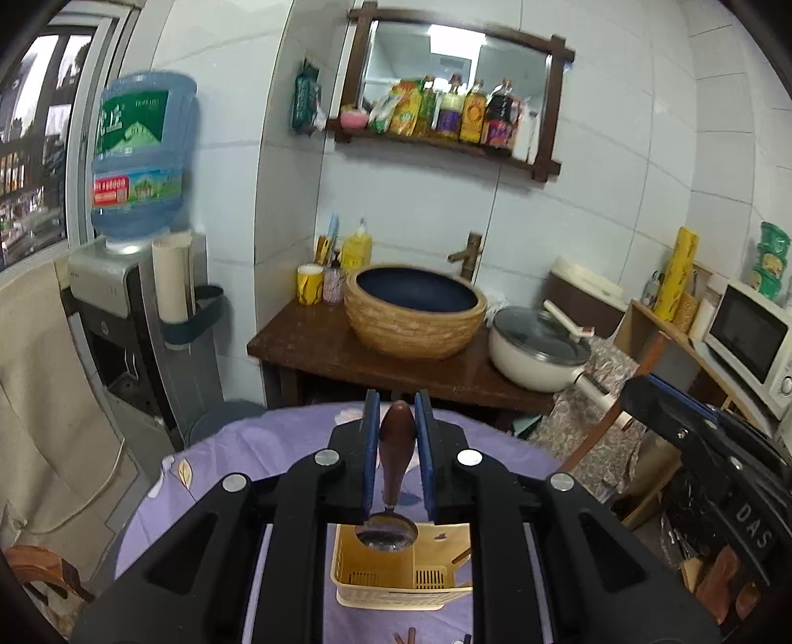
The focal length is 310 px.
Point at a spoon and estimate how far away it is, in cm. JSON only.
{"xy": [394, 444], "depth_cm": 11.3}
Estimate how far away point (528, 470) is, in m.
0.463
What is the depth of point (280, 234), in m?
0.780
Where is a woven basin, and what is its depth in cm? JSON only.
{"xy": [405, 311], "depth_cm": 65.9}
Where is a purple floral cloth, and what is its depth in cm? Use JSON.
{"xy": [262, 448], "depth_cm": 42.9}
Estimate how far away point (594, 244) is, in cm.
92.5
